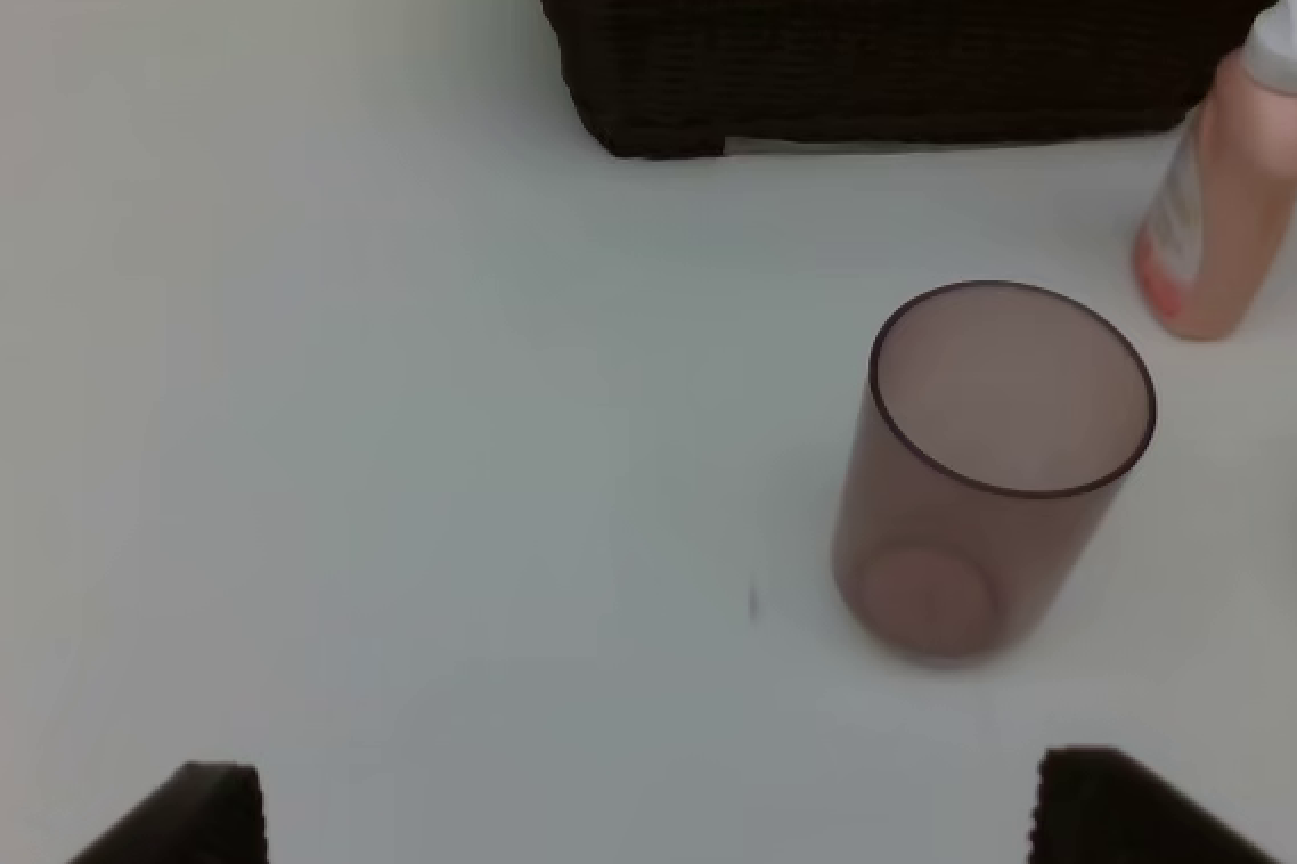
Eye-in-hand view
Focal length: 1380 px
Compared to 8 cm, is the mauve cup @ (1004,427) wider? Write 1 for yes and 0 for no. 0
